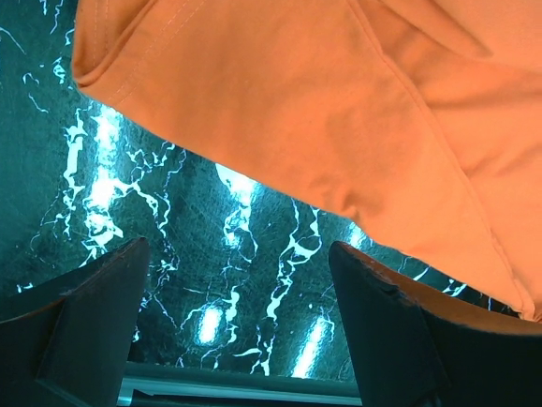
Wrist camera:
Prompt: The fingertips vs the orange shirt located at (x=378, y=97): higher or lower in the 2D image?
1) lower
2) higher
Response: 1)

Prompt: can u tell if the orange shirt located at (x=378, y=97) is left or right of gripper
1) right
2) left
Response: 1)

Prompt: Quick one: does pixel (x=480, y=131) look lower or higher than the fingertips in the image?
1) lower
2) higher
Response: 2)

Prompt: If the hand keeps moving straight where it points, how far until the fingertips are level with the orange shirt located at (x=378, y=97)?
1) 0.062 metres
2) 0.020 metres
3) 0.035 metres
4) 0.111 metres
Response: 4)

